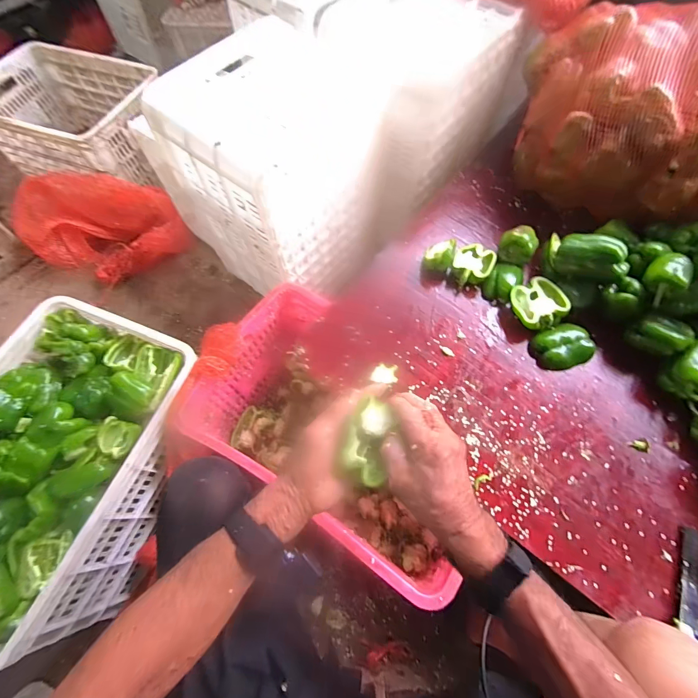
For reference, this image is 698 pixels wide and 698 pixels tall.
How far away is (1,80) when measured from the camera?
3.631 feet

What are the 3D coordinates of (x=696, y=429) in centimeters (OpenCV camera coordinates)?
(53.4, 12.4, 54.3)

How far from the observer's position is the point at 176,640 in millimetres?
299

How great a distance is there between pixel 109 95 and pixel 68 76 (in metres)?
0.125

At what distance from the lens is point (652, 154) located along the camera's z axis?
1.855 ft

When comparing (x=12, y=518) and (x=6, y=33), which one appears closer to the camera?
(x=12, y=518)

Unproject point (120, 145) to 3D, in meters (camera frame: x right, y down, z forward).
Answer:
(-0.658, -0.584, 1.014)

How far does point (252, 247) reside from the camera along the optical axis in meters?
0.757

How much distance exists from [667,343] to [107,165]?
54.14 inches

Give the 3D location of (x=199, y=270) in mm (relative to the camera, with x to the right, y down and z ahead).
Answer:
(-457, -241, 1076)

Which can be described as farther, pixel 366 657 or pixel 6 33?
pixel 6 33

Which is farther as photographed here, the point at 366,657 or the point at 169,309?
the point at 169,309

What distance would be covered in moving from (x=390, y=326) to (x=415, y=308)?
0.062 m

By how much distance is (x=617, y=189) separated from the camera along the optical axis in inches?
24.87

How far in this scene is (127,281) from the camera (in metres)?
1.047

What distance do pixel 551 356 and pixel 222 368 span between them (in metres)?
0.584

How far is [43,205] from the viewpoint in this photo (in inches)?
40.91

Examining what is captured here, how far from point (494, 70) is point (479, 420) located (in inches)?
28.65

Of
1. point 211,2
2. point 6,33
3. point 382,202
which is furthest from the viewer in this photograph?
point 6,33

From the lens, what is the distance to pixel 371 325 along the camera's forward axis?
66.0 cm

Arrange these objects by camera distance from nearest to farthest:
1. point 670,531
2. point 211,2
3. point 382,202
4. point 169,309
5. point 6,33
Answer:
point 670,531 → point 382,202 → point 169,309 → point 211,2 → point 6,33

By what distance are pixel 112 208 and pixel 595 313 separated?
4.293 feet

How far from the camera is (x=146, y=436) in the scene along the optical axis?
58.9 cm
